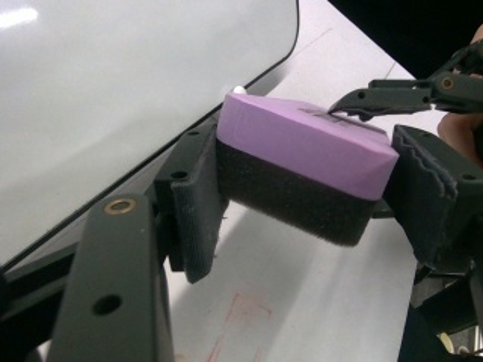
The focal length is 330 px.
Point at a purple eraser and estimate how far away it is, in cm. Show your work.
Pixel: (335, 150)
Opposite edges: (222, 110), (391, 171)
Size in the image = √((391 - 222)² + (171 - 110)²) = 180 px
Physical size ≈ 5.1 cm
Depth = focal length × physical size / size in the image = 330 × 5.1 / 180 = 9.3 cm
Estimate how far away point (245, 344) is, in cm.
17.4
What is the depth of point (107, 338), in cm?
4.6
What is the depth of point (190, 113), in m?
0.19
